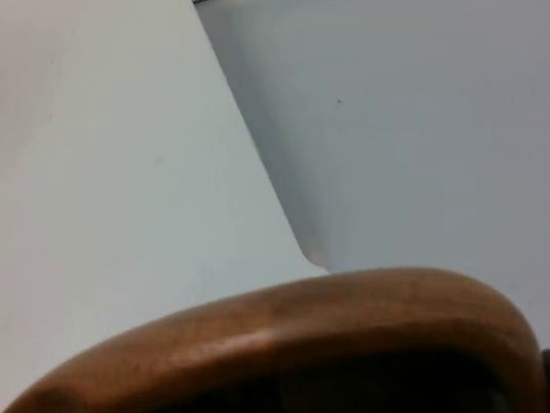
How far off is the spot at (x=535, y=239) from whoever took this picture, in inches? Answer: 20.3
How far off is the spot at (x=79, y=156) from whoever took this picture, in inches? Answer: 16.5
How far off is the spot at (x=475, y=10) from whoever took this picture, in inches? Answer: 17.3
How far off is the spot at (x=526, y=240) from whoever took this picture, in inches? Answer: 20.5
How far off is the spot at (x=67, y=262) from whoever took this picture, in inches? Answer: 15.9
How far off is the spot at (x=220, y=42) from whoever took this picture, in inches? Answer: 22.0
